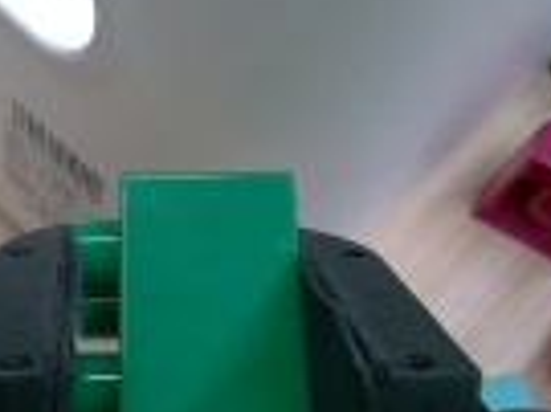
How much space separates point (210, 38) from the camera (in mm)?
119

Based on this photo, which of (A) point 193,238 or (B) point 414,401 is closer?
(B) point 414,401

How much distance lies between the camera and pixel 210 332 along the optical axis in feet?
0.31

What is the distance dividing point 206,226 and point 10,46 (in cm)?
6.8

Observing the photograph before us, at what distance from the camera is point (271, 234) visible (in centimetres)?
10.2

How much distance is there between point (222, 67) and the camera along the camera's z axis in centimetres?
12.2

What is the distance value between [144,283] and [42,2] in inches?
2.73

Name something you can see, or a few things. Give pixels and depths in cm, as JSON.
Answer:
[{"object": "green brick", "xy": [214, 385], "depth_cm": 9.3}]

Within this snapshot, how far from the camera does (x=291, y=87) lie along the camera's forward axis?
122mm

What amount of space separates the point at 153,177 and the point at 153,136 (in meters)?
0.04

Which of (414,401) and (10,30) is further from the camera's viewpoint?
(10,30)

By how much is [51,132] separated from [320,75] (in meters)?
0.06

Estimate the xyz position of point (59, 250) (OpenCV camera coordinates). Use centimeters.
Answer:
(-2.6, 0.5, 10.2)

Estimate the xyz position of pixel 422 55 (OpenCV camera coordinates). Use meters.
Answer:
(0.018, -0.019, 0.119)

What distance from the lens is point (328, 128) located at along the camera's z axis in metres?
0.12

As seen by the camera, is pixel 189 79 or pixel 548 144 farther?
pixel 548 144

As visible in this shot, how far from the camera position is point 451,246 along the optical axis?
0.835 ft

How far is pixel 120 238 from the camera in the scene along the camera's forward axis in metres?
0.11
